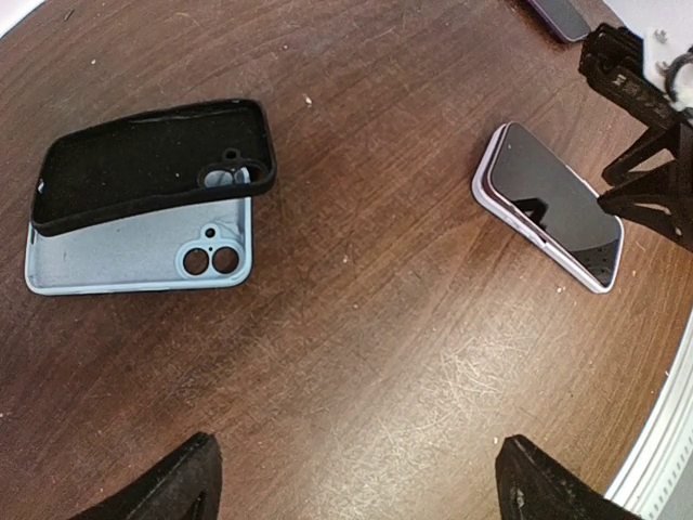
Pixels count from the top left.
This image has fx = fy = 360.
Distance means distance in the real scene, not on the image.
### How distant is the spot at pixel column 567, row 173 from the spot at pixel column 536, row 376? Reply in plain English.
I get 0.161 m.

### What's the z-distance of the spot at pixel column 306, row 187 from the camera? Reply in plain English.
Looks like 0.220 m.

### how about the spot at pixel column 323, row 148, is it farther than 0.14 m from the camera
yes

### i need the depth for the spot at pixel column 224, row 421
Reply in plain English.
Close to 0.190 m.

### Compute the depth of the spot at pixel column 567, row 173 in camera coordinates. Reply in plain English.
The spot at pixel column 567, row 173 sits about 0.255 m away.

